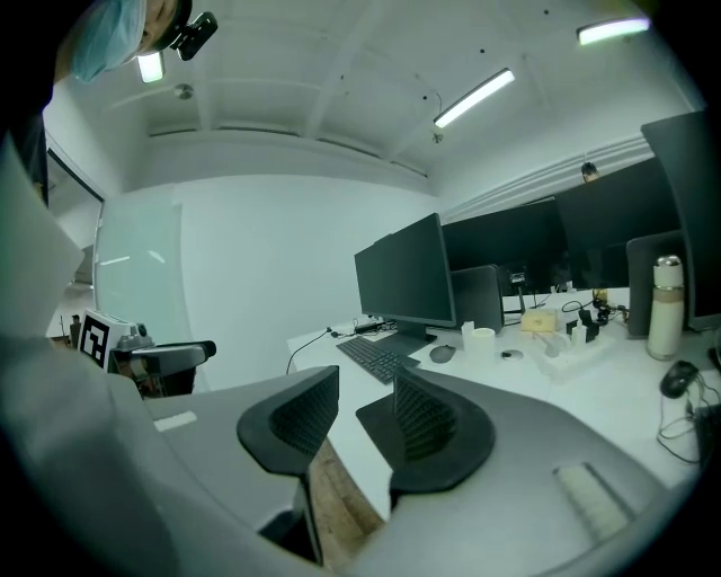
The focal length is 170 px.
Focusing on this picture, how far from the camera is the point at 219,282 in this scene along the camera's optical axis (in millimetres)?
1383

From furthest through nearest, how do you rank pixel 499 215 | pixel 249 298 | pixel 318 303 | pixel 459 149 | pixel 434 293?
1. pixel 459 149
2. pixel 318 303
3. pixel 249 298
4. pixel 499 215
5. pixel 434 293

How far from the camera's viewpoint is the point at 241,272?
1.500 m

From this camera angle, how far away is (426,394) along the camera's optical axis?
70 mm

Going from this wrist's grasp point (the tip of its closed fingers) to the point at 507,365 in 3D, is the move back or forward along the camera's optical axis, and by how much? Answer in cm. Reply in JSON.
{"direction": "forward", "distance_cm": 22.5}

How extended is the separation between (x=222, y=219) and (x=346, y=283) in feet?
5.213

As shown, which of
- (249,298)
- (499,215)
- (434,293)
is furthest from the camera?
(249,298)

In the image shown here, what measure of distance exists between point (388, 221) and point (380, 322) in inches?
78.69

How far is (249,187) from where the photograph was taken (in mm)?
1622

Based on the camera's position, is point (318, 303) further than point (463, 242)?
Yes

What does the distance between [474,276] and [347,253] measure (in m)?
1.733

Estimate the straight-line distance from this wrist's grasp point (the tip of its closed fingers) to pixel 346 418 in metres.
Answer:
0.308

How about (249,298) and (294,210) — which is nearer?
(249,298)

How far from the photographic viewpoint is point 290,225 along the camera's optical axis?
5.923 ft

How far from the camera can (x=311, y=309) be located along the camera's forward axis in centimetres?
180.6

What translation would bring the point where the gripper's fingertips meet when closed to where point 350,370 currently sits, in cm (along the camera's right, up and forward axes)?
(-2.9, -22.5, 42.3)

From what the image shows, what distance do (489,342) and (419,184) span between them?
153.42 inches

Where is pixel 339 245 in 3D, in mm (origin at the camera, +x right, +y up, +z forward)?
(-274, 515, 2070)

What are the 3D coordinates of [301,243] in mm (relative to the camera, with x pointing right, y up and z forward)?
(-686, 483, 1841)

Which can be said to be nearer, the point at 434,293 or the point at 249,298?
the point at 434,293

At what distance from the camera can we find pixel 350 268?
2.108 m

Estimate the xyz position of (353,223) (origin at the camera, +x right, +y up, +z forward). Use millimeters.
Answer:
(-115, 850, 2217)

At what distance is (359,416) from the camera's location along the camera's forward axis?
12.14 inches

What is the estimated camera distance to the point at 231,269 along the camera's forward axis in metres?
1.453

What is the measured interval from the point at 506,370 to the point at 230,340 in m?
1.976

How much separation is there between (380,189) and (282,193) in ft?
5.163

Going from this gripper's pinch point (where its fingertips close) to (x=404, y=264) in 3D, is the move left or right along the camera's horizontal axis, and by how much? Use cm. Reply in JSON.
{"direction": "right", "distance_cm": 15.4}
